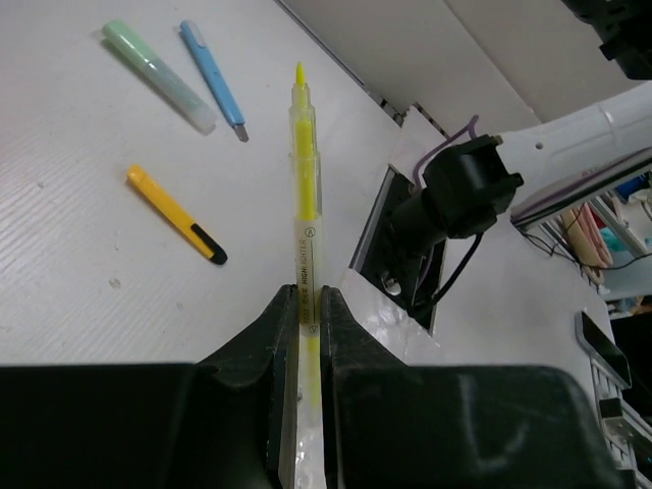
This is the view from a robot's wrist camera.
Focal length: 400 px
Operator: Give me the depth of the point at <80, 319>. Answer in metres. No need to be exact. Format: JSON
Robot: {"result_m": 0.25}
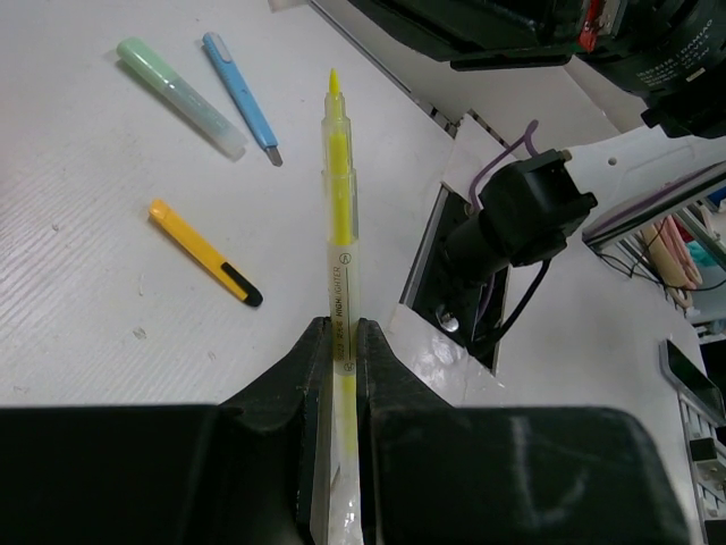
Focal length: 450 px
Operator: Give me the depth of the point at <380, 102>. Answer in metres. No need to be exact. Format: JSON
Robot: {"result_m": 0.55}
